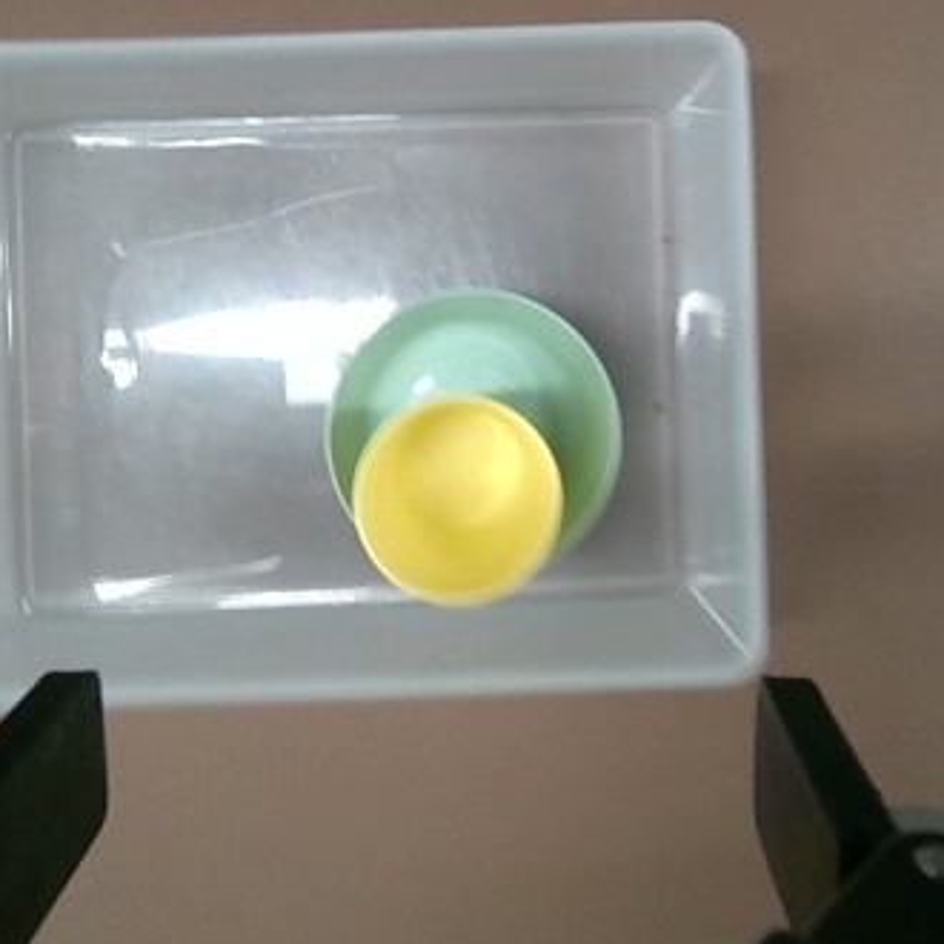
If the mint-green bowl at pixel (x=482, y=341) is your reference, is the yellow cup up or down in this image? Down
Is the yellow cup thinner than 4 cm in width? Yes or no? No
